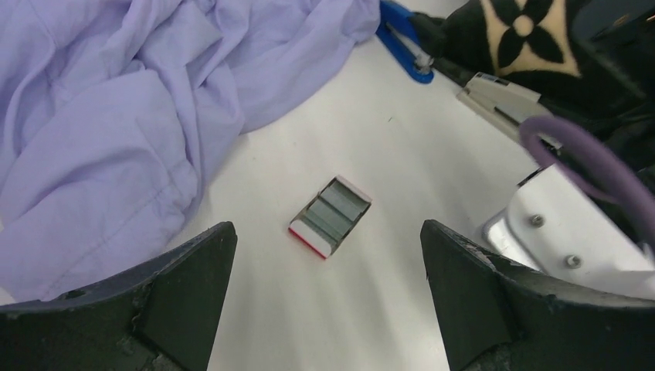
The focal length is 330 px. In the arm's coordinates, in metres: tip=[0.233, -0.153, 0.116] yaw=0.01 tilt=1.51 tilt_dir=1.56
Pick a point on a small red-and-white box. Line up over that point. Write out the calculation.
Small red-and-white box: at (330, 216)
Going straight down, the gripper lands at: (286, 301)
Error right in the image ~ 0.030 m
Error up in the image ~ 0.069 m
Image right, in the arm's axes = (cos(yaw), sin(yaw)) = (cos(0.01), sin(0.01)) = (1.000, 0.010)
Image up, in the arm's axes = (-sin(yaw), cos(yaw)) = (-0.010, 1.000)
Move = error right * image right + error up * image up = 0.030 * (1.000, 0.010) + 0.069 * (-0.010, 1.000) = (0.029, 0.069) m
New position = tip + move = (0.233, -0.153) + (0.029, 0.069) = (0.262, -0.084) m
Distance to move = sqrt(0.029**2 + 0.069**2) = 0.075 m
Lined up before the move (within 0.02 m)? 0.075 >= 0.02, so no
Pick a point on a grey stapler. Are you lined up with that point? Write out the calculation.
Grey stapler: at (501, 100)
Going straight down, the gripper lands at: (286, 301)
Error right in the image ~ 0.248 m
Error up in the image ~ 0.258 m
Image right, in the arm's axes = (cos(yaw), sin(yaw)) = (cos(0.01), sin(0.01)) = (1.000, 0.010)
Image up, in the arm's axes = (-sin(yaw), cos(yaw)) = (-0.010, 1.000)
Move = error right * image right + error up * image up = 0.248 * (1.000, 0.010) + 0.258 * (-0.010, 1.000) = (0.245, 0.260) m
New position = tip + move = (0.233, -0.153) + (0.245, 0.260) = (0.478, 0.107) m
Distance to move = sqrt(0.245**2 + 0.260**2) = 0.357 m
Lined up (within 0.02 m)? 0.357 >= 0.02, so no
